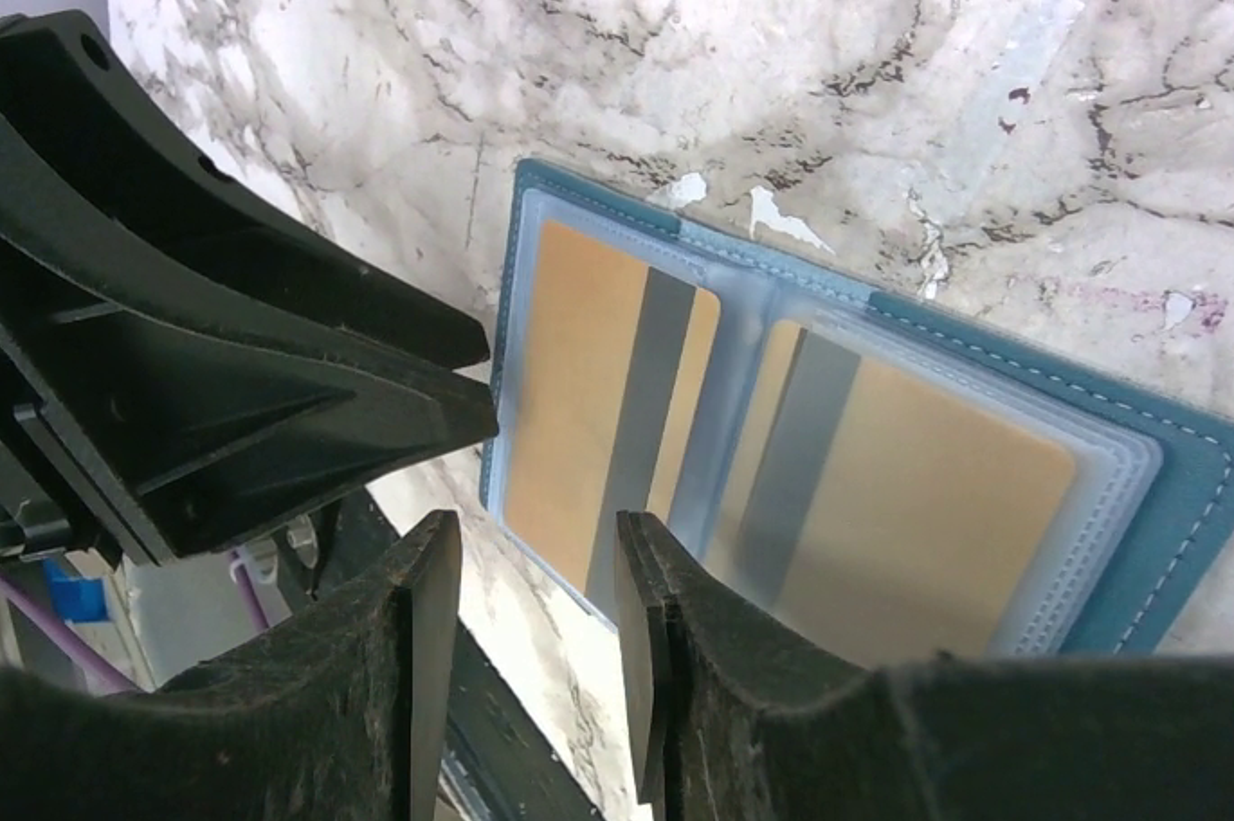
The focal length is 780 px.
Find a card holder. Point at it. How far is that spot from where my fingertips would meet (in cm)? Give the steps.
Where the fingertips would meet: at (539, 526), depth ≈ 14.9 cm
Card holder: at (943, 492), depth ≈ 12.4 cm
Ahead = object depth - fingertip depth = 12.4 - 14.9 = -2.5 cm
Right of the fingertips ≈ 6.6 cm
Down from the fingertips ≈ -0.8 cm
Straight-line distance = √(ahead² + right² + down²) = √((-2.5)² + 6.6² + (-0.8)²) = 7.1 cm
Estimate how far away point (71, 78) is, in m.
0.161
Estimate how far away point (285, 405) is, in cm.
17.0
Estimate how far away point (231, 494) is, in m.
0.182
